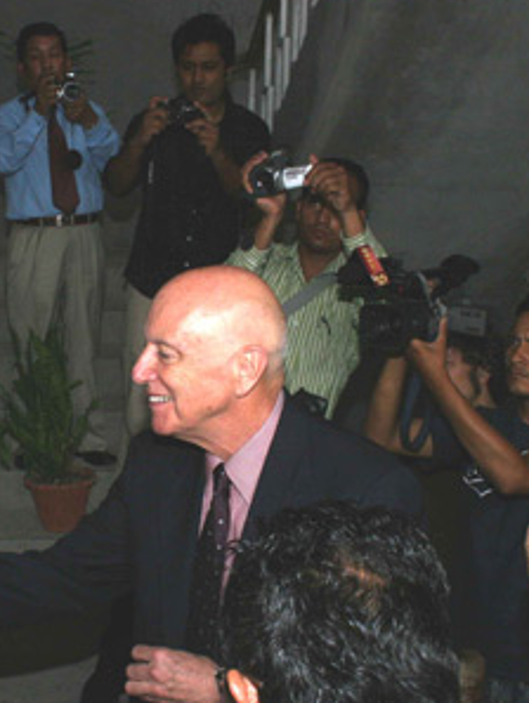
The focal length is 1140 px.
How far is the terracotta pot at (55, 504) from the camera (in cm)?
450.8
